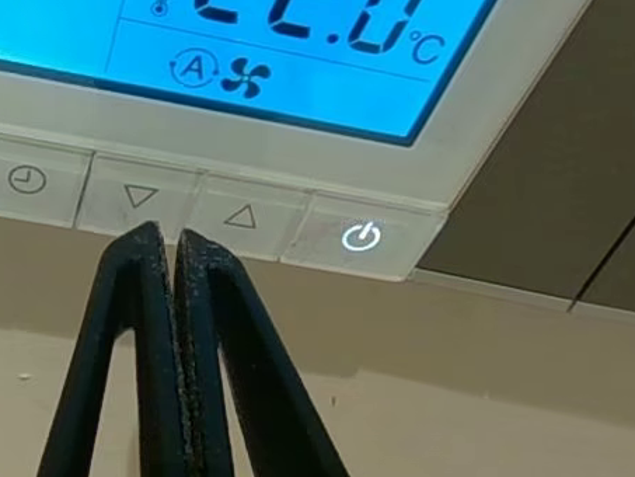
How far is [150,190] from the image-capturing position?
0.430 ft

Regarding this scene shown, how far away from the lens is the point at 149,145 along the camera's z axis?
0.415ft

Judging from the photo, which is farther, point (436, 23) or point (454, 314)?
point (454, 314)

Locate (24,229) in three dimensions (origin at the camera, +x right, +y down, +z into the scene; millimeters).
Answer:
(-51, -2, 153)

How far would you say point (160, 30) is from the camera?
0.380 feet

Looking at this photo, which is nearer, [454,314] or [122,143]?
[122,143]

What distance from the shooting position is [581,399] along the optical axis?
21.0 centimetres

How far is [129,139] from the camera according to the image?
0.12 m

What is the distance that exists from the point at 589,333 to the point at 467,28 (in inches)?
3.54

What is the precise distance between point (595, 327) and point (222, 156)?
96mm

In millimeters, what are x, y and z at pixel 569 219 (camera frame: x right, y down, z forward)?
(37, -3, 152)

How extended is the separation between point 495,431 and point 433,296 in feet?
0.17

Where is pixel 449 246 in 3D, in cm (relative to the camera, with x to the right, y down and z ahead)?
(1.9, 0.1, 15.2)

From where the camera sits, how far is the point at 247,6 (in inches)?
4.56

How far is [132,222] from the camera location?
134mm

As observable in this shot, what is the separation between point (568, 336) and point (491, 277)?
4.3 centimetres

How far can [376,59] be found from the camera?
0.12 metres

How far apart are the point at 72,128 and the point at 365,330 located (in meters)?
0.08

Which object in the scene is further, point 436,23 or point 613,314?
point 613,314

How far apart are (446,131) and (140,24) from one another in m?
0.04

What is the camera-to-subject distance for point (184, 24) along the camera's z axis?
0.380 feet
